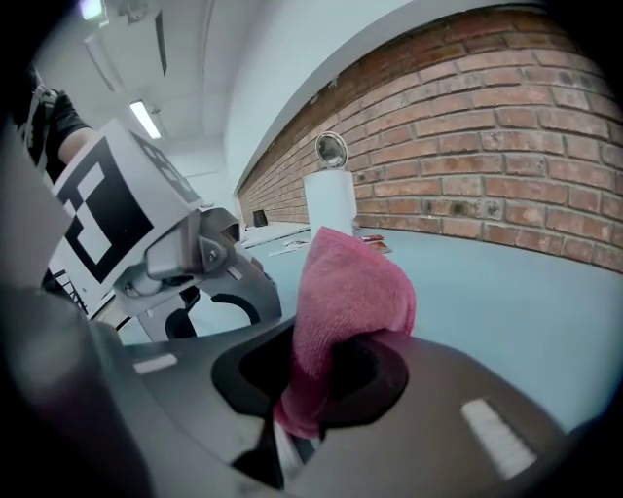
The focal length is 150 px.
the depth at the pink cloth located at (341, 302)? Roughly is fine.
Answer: 0.08 m
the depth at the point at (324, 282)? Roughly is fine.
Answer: 0.09 m
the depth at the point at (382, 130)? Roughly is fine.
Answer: 0.40 m
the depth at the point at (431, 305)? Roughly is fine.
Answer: 0.15 m
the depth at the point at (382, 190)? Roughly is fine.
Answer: 0.48 m
